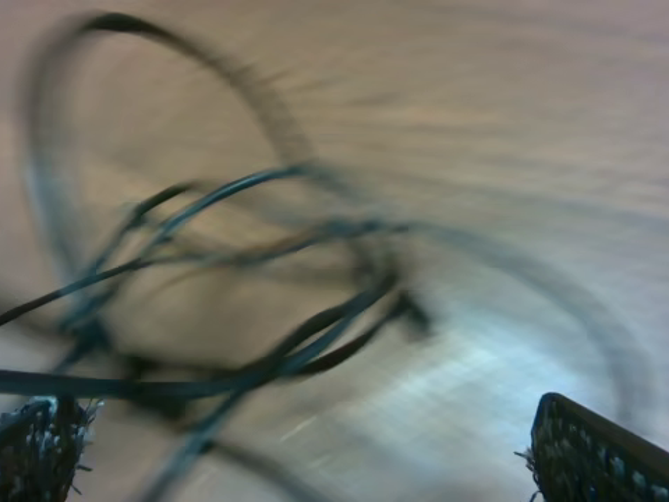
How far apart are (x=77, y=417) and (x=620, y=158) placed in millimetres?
278

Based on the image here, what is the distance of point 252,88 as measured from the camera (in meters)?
0.338

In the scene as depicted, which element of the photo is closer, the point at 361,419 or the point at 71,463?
the point at 71,463

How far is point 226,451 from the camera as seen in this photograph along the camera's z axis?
24.4cm

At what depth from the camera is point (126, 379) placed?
0.899ft

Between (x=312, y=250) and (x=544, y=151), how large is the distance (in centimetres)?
14.6

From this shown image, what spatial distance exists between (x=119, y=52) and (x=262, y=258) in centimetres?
26.2

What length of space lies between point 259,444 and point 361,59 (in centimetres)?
26.1

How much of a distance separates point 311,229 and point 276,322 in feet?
0.201

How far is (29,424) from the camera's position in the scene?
0.252 feet

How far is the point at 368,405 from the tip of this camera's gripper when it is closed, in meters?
0.149

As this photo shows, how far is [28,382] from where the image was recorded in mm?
291

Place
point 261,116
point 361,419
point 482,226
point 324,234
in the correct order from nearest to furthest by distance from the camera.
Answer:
point 361,419
point 482,226
point 324,234
point 261,116

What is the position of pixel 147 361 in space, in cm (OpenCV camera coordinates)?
(-11.6, 6.9, 27.5)

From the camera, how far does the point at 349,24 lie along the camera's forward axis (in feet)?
1.109

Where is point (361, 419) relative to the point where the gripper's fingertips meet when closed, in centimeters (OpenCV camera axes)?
(1.8, 5.2, 13.9)

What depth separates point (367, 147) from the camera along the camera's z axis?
29.4 centimetres

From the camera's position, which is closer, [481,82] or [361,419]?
[361,419]

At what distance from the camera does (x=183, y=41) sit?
378 mm

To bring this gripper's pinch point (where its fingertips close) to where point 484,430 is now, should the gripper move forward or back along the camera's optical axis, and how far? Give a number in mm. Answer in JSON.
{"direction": "forward", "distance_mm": 124}

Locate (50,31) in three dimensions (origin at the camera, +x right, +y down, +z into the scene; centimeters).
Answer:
(-28.4, -22.0, 43.5)

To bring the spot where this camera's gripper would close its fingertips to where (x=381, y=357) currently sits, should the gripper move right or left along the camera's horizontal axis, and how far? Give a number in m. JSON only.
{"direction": "right", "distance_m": 0.029}

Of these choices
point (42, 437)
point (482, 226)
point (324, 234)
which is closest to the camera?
point (42, 437)

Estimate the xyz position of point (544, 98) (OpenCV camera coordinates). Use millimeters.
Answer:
(126, -92, 276)

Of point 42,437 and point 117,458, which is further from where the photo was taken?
point 117,458

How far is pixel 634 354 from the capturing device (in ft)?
0.708

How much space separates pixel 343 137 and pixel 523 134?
110mm
